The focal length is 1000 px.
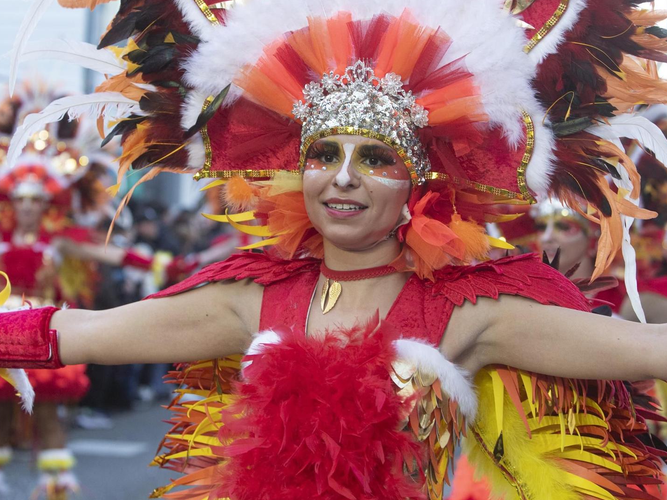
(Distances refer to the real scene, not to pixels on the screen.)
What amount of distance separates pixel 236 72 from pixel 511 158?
0.82 meters

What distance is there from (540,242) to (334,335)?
240cm

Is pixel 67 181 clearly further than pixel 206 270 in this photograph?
Yes

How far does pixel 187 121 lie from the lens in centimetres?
295

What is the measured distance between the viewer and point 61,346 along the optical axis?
9.48 feet

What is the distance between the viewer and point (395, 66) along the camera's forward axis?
8.83ft

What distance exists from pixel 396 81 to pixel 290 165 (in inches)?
17.5

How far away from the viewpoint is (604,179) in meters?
2.84

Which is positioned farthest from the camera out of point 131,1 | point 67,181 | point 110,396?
point 110,396

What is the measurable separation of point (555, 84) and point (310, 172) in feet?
2.41

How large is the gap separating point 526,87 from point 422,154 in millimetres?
338

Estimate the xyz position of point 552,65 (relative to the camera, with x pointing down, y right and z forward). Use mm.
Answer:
(-518, 614, 2780)

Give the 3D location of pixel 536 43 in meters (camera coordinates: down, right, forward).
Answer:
(-0.58, 0.57, 2.77)

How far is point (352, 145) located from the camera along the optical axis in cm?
269

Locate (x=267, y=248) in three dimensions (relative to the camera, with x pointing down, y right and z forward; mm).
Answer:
(-4, -210, 3172)

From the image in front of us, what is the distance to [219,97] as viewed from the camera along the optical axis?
286 cm

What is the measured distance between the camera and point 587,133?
281cm

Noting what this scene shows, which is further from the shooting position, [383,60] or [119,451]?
[119,451]

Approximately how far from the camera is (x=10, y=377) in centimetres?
307

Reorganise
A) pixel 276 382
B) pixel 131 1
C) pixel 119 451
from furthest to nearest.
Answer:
pixel 119 451 → pixel 131 1 → pixel 276 382

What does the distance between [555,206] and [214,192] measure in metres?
1.84

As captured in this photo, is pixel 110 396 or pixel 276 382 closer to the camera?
pixel 276 382

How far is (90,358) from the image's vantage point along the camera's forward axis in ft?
9.52
